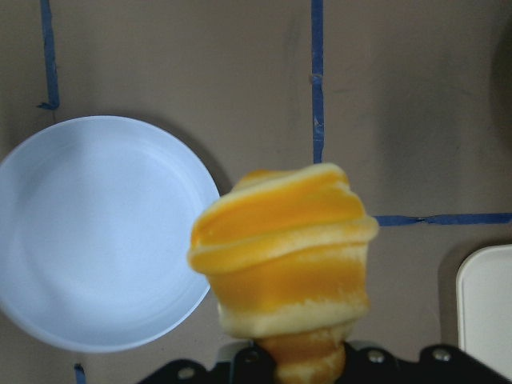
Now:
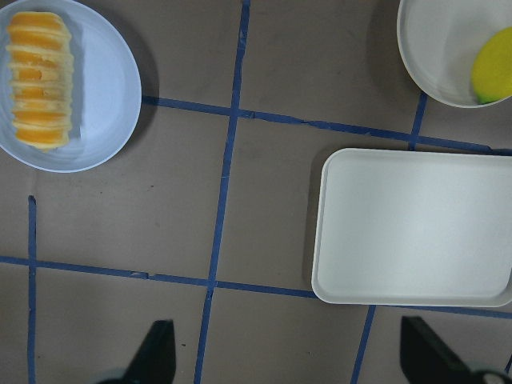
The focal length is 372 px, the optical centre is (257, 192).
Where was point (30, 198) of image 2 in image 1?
[76, 366]
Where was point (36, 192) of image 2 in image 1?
[83, 361]
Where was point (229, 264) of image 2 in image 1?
out of view
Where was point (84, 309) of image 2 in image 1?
out of view
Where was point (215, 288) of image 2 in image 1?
out of view
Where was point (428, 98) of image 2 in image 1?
out of view
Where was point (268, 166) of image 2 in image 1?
[377, 286]
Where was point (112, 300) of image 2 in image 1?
out of view
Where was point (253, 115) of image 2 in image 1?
hidden
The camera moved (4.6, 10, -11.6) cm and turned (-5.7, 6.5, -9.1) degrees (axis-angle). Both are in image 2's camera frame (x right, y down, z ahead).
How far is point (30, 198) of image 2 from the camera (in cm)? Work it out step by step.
In image 1: (76, 366)
Lens distortion: small
Corrected for the turn = (76, 366) rotated by (5.7, -6.5, 9.1) degrees = (5, 298)
Shift in y = 298 - 198 = 100 px
Pixels from centre = 298 - 192 = 106 px
Depth = (focal length * move down - pixels from centre * move ahead) / shift = (372 * 10 - 106 * (-11.6)) / 100 = (3720 - (-1229.6)) / 100 = 4949.6 / 100 = 49.5 cm
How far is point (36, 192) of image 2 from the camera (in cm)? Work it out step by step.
In image 1: (83, 361)
Lens distortion: small
Corrected for the turn = (83, 361) rotated by (5.7, -6.5, 9.1) degrees = (13, 294)
Shift in y = 294 - 192 = 102 px
Pixels from centre = 294 - 192 = 102 px
Depth = (focal length * move down - pixels from centre * move ahead) / shift = (372 * 10 - 102 * (-11.6)) / 102 = (3720 - (-1183.2)) / 102 = 4903.2 / 102 = 48.1 cm
